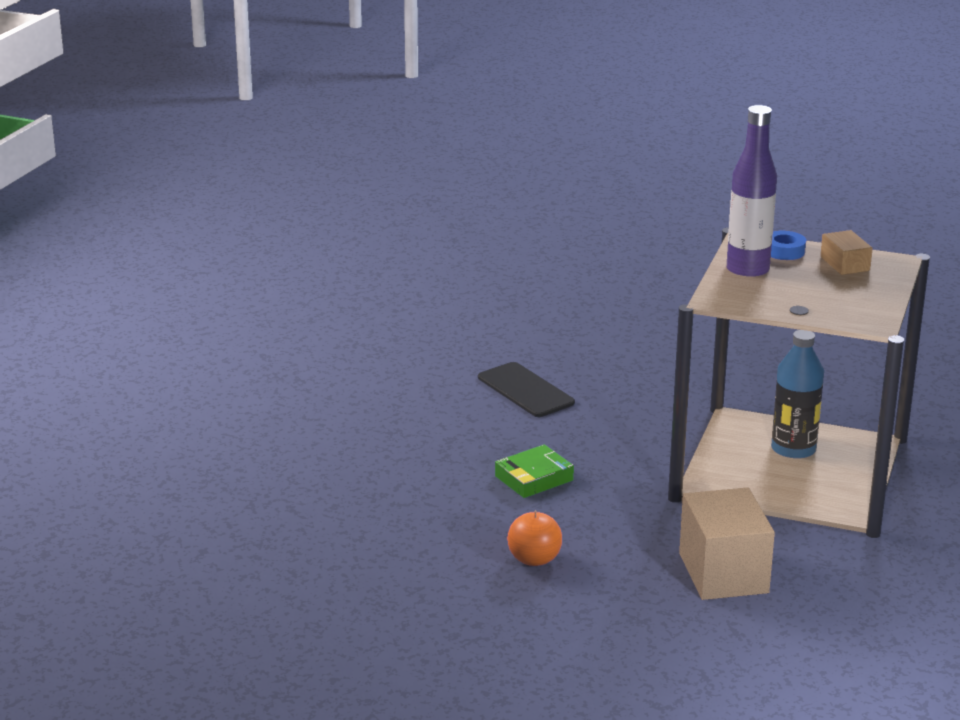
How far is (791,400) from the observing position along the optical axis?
270.9 centimetres

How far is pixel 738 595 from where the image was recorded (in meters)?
2.46

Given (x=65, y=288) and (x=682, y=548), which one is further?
(x=65, y=288)

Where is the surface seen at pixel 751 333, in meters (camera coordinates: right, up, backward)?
(0.444, 0.043, -3.116)

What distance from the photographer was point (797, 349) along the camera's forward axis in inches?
106.05

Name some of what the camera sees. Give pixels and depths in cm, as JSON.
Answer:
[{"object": "block", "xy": [846, 252], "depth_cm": 260.2}, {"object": "box", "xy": [534, 471], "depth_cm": 268.0}]

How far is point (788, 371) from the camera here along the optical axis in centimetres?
269.8

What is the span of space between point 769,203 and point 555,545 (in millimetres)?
545

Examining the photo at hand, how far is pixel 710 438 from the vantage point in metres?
2.80

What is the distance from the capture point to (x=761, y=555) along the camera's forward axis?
7.979ft

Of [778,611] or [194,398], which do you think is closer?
[778,611]

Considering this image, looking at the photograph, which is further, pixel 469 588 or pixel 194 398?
pixel 194 398

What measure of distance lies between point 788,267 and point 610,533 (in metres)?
0.44

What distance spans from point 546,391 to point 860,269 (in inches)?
21.49

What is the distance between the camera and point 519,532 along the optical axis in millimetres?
2487

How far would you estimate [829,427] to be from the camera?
282.9 cm

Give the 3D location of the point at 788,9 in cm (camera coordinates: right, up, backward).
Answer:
(75.4, 85.6, -465.7)

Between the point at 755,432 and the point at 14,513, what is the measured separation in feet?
3.51
